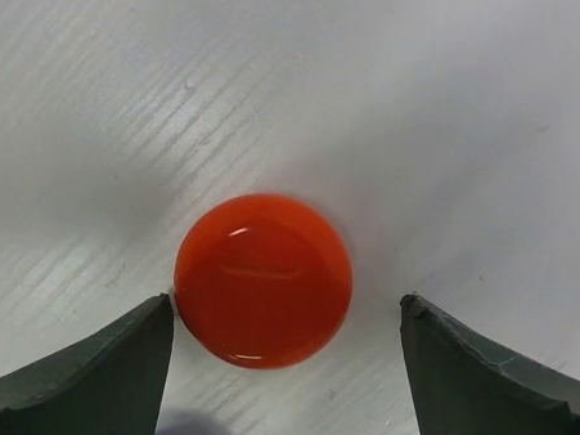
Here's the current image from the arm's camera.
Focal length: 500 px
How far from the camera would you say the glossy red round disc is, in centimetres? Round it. Close to 13cm.
